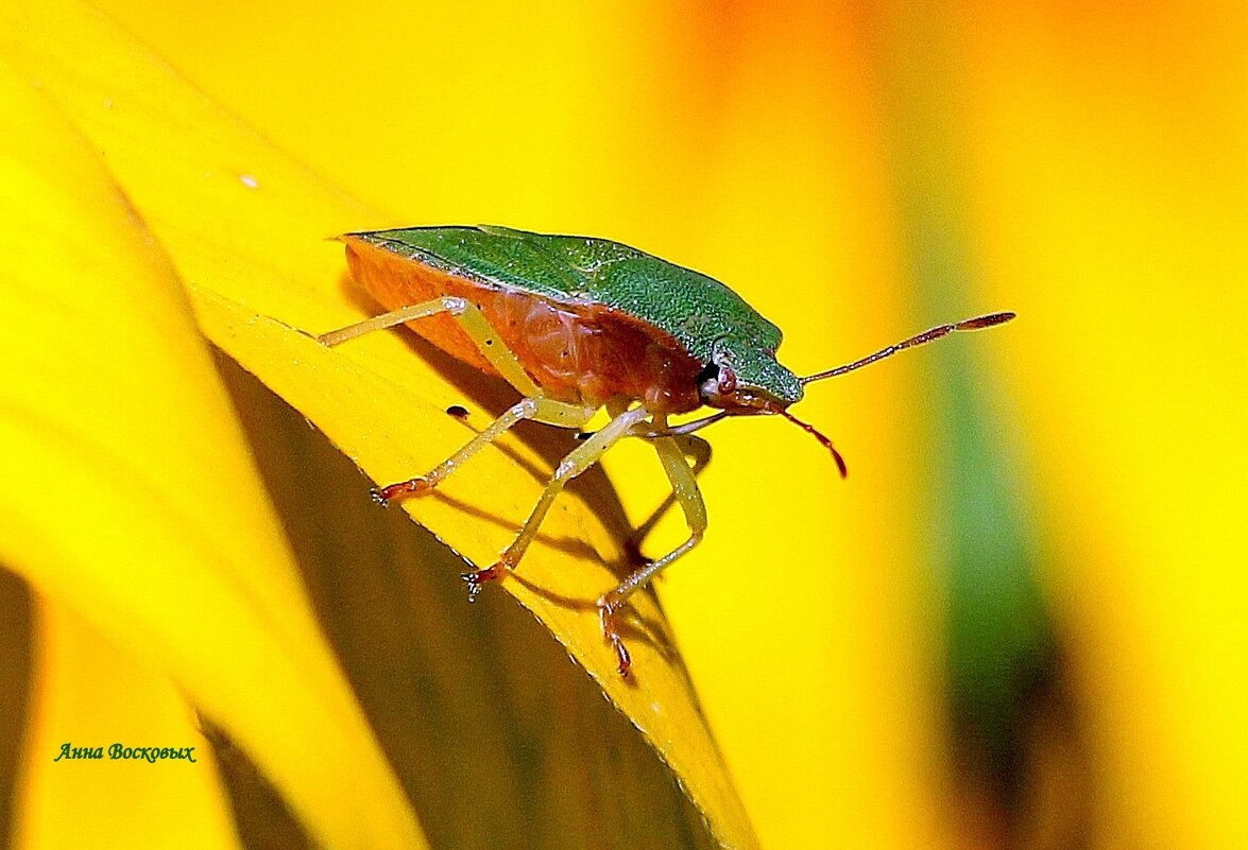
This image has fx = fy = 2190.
the green and red stink bug at (590,356) breadth: 9 millimetres
